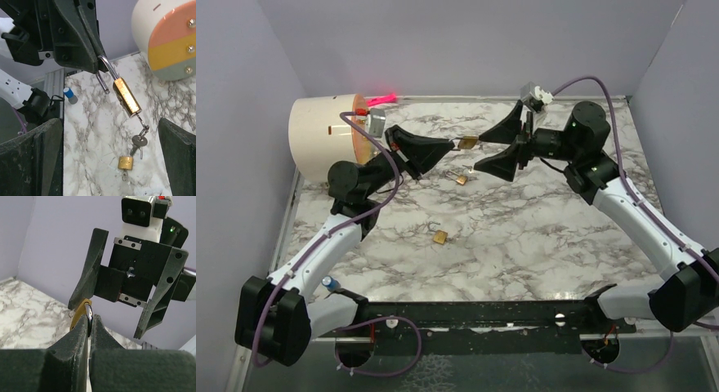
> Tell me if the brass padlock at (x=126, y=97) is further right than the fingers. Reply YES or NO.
YES
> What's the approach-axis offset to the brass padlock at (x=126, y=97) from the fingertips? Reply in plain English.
Something like 13 mm.
